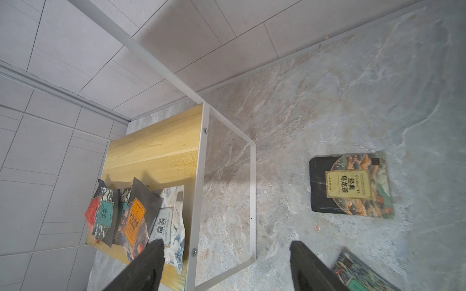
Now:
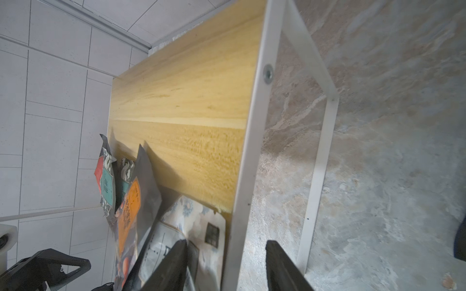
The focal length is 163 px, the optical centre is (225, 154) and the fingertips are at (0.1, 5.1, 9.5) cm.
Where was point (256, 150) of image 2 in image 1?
[204, 157]
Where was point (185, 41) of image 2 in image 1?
[171, 120]
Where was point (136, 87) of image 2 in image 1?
[136, 143]
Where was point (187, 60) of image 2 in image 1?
[172, 127]
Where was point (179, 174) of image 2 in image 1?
[169, 179]
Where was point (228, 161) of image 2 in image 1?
[192, 163]
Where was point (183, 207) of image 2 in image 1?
[166, 194]
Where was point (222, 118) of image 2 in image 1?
[189, 147]
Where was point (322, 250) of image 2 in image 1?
[262, 237]
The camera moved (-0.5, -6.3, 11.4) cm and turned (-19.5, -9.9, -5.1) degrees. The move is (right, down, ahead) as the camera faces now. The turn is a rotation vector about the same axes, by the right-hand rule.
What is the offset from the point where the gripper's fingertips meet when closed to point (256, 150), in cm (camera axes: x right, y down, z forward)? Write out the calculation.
Same point in image 1: (204, 157)
Lens distortion: small
Corrected for the turn = (204, 157) rotated by (19.5, 9.9, 5.1) degrees = (235, 99)
Shift in y = 99 − 150 = -51 px
Pixels from centre = 99 − 154 = -55 px
Depth = (focal length × move down − pixels from centre × move ahead) ÷ shift = (163 × (-6.3) − (-55) × 11.4) ÷ (-51) = (-1026.9 − (-627)) ÷ (-51) = -399.9 ÷ (-51) = 7.8 cm
Right of the camera = (x − centre x) × depth ÷ focal length = (256 − 225) × 7.8 ÷ 163 = 1.5 cm
Down from the camera = (y − centre y) × depth ÷ focal length = (150 − 154) × 7.8 ÷ 163 = -0.2 cm
From the fingertips = (right, down, depth) − fingertips = (1.5, -0.2, 7.8) − (0.1, 5.1, 9.5) = (1.4, -5.3, -1.7) cm
Between the fingers? no
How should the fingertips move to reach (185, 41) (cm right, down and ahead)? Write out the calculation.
Same point in image 1: (171, 120)
Lens distortion: small
Corrected for the turn = (171, 120) rotated by (19.5, 9.9, 5.1) degrees = (202, 54)
Shift in x = 202 − 185 = 17 px
Pixels from centre = 202 − 225 = -23 px
Depth = (focal length × move right − pixels from centre × move ahead) ÷ shift = (163 × (-0.5) − (-23) × 11.4) ÷ 17 = (-81.5 − (-262.2)) ÷ 17 = 180.7 ÷ 17 = 10.6 cm
Right of the camera ≈ -2.6 cm
Down from the camera ≈ -6.8 cm
From the fingertips = (right, down, depth) − fingertips = (-2.6, -6.8, 10.6) − (0.1, 5.1, 9.5) = (-2.7, -11.9, 1.1) cm
Between the fingers? no
